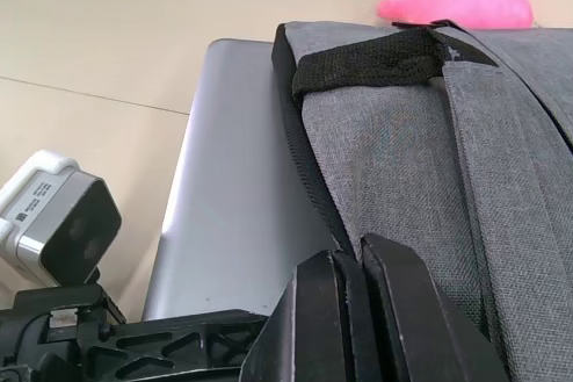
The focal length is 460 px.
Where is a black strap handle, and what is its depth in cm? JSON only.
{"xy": [370, 59], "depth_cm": 15.1}
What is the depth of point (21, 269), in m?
0.144
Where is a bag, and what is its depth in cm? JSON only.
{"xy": [516, 209], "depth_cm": 10.0}
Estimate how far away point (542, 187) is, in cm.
10.9
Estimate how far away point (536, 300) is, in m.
0.085
